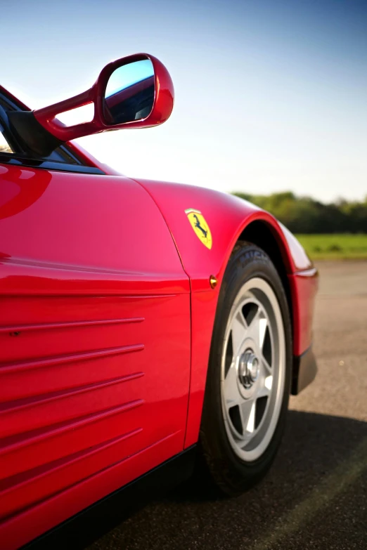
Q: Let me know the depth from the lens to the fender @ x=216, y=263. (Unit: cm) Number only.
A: 204.2
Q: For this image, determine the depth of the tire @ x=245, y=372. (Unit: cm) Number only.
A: 228.4
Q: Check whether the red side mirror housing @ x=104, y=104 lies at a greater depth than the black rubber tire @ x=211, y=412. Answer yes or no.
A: no
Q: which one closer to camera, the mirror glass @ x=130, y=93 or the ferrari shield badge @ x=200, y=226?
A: mirror glass
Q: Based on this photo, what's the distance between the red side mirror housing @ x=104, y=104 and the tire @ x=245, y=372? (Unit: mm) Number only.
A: 905
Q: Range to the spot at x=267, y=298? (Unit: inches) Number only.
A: 93.2
